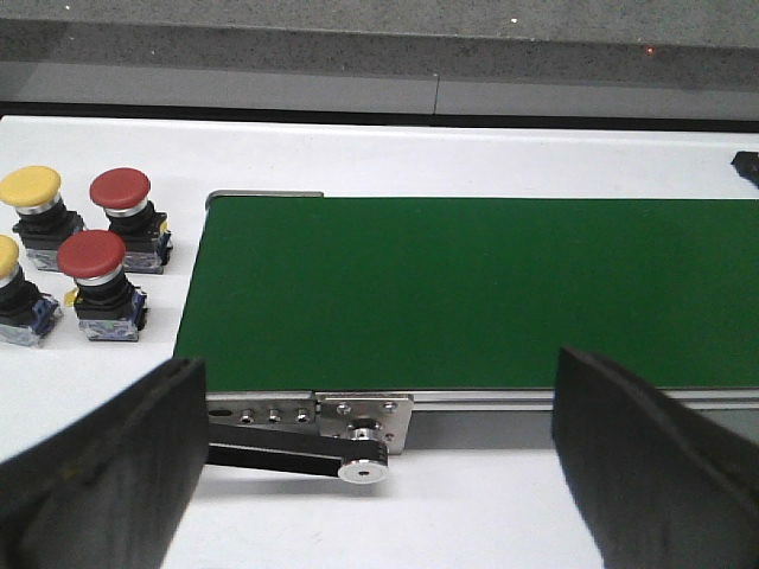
Operator: Closer to the TCP: the yellow button near column 30, row 186 or the red button near column 90, row 254?
A) the red button
B) the yellow button
Robot: A
Operator: left or right of the gripper, the green conveyor belt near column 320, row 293?
A) right
B) left
Robot: B
Operator: Quick check: fingertips to the green conveyor belt, along the approach axis, how far?
A) 22.3 centimeters
B) 32.1 centimeters
Robot: A
